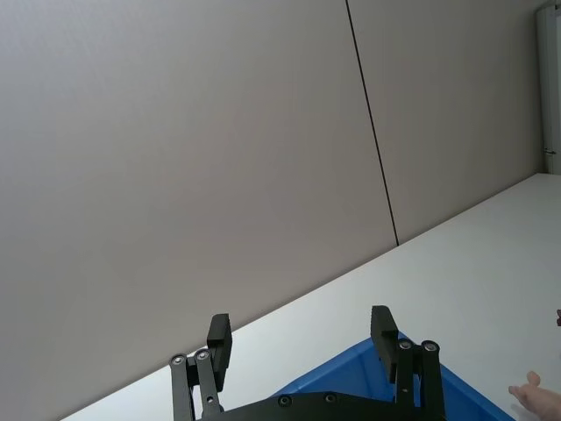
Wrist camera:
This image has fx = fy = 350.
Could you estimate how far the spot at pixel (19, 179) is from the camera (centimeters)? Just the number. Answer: 42.6
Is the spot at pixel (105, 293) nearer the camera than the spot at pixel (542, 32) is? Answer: yes
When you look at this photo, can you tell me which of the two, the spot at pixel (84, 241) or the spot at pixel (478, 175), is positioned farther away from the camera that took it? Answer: spot at pixel (478, 175)
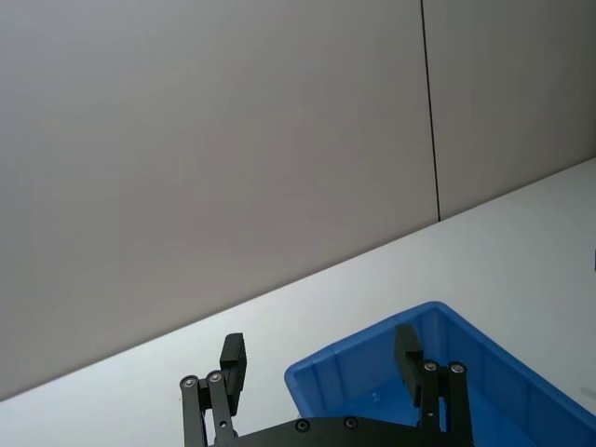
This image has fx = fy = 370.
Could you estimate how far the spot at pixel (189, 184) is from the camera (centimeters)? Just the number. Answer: 49.2
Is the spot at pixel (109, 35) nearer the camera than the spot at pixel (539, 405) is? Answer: no
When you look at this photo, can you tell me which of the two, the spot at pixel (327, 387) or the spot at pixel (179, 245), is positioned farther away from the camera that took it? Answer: spot at pixel (179, 245)
